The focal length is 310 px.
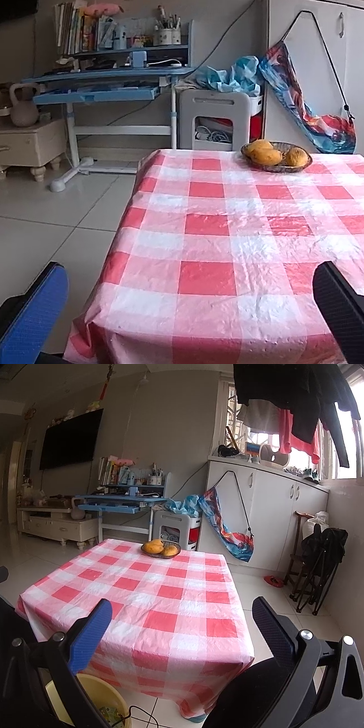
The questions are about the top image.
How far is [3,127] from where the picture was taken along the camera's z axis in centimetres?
152.9

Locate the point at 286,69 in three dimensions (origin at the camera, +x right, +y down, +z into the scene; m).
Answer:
(0.493, -0.537, 1.333)

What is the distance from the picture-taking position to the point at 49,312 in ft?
0.305

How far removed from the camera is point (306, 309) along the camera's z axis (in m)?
0.251

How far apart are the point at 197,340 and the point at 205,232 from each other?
16.9cm

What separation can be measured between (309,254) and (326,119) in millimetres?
1266

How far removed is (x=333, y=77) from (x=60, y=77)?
1298 millimetres

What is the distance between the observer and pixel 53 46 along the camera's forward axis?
1.665m

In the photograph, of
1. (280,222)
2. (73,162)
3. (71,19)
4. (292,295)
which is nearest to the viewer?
(292,295)

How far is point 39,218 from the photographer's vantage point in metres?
1.265

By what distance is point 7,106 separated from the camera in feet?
4.886

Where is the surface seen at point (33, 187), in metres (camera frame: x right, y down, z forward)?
(-0.816, 0.031, 1.549)

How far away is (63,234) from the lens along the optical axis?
45.62 inches

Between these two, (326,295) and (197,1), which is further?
(197,1)

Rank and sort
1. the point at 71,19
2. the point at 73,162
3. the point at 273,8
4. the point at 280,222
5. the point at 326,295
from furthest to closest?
1. the point at 73,162
2. the point at 71,19
3. the point at 273,8
4. the point at 280,222
5. the point at 326,295

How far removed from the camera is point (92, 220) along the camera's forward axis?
126.9 cm

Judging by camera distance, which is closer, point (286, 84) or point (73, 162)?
point (286, 84)

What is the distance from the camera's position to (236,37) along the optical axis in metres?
1.541

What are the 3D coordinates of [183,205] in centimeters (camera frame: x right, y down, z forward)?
(0.2, 3.3, 44.9)

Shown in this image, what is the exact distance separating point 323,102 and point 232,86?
1.589 feet

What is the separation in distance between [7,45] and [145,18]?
0.983 meters

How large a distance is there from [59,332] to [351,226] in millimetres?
750
